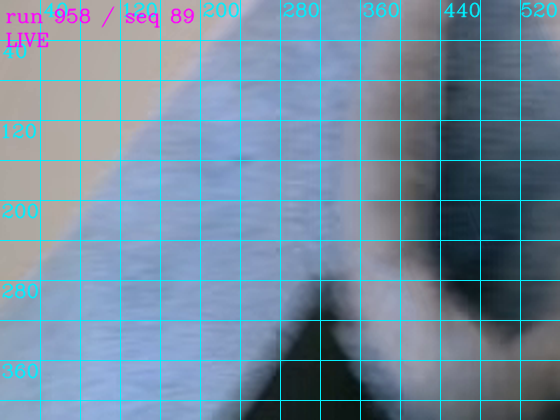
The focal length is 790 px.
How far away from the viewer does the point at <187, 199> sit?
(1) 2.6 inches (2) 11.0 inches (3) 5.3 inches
3
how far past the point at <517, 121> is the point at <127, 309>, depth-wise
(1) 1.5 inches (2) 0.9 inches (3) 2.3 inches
3
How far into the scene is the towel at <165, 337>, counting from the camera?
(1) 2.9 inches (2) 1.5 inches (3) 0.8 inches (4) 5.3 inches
4
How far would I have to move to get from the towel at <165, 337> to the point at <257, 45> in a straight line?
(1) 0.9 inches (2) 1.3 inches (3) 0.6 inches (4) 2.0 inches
4
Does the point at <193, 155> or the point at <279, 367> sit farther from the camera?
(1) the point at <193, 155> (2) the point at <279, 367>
1
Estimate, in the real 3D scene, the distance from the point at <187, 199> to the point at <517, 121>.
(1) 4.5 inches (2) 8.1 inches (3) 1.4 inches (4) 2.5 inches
4
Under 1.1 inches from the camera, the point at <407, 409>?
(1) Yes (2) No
2
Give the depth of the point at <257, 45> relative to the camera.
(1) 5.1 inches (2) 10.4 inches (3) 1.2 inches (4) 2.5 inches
1
